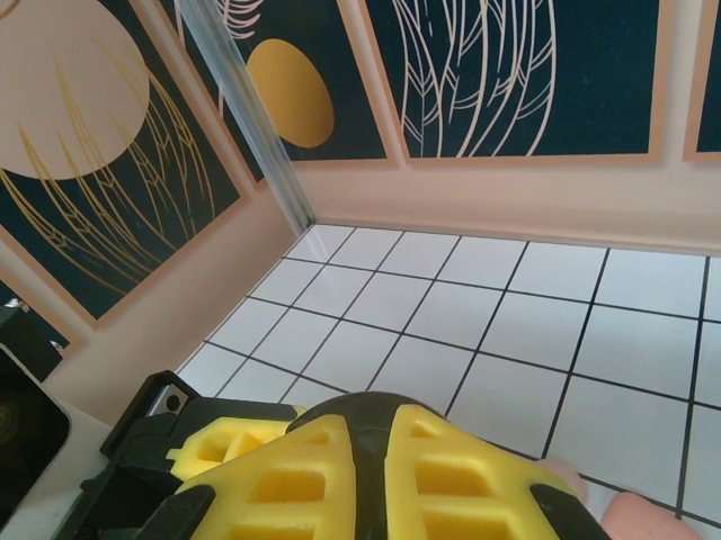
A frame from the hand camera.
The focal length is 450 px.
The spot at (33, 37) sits 52.8 centimeters from the camera.
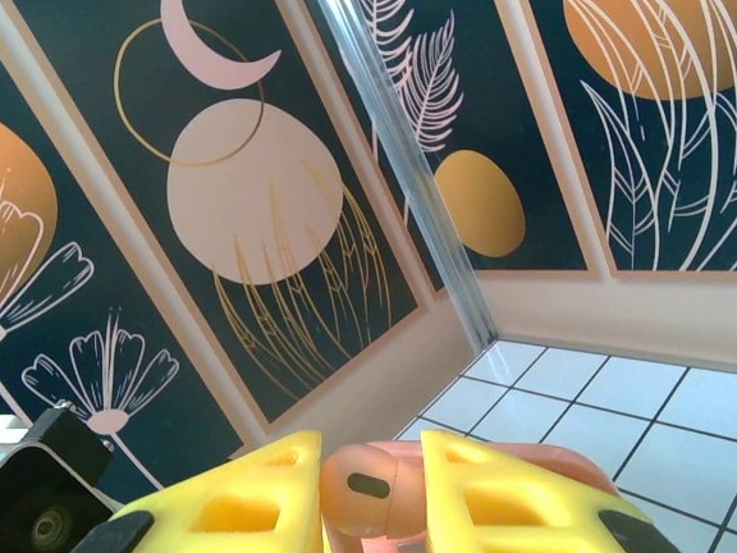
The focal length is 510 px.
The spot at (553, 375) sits 70.8 centimeters from the camera.
